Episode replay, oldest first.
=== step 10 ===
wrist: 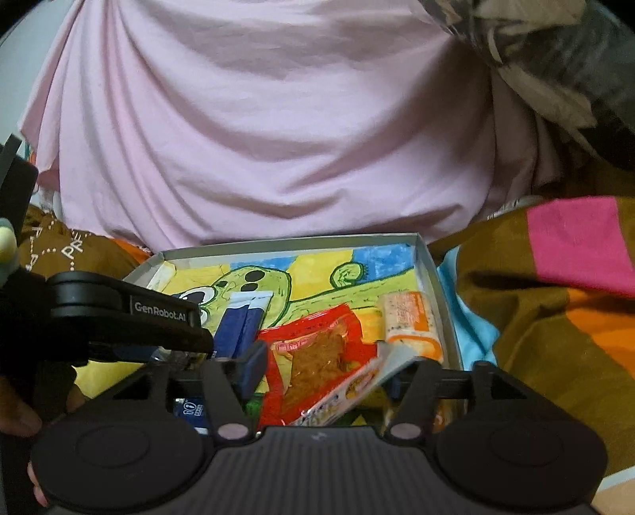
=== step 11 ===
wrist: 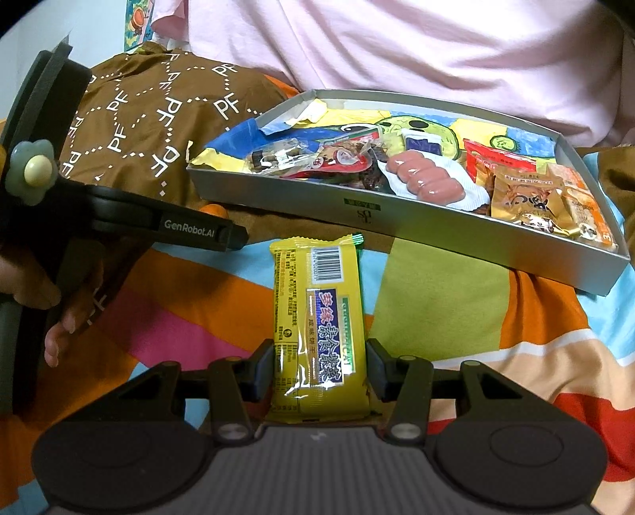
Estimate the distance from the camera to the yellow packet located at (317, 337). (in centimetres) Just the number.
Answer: 13.4
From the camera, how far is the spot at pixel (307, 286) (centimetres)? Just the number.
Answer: 14.7
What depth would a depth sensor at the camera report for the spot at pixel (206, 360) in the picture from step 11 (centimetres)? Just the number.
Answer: 15.6
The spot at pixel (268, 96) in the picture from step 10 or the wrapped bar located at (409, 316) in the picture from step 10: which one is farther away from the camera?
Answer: spot at pixel (268, 96) in the picture from step 10
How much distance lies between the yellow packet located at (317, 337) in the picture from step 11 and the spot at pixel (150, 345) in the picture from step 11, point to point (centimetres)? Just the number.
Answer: 11.2
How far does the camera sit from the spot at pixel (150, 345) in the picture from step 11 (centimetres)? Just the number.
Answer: 16.2
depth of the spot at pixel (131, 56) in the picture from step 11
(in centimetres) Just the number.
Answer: 27.7
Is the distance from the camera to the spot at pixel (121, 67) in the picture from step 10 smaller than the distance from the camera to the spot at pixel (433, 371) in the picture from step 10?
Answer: No.
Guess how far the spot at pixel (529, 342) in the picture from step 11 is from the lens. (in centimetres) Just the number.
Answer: 13.0
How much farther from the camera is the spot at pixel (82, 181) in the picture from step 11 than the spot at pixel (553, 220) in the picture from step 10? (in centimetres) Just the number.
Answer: 6.1
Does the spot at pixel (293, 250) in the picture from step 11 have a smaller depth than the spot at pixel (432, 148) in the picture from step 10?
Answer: Yes.
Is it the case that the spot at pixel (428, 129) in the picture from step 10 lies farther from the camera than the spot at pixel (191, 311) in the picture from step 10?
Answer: Yes.
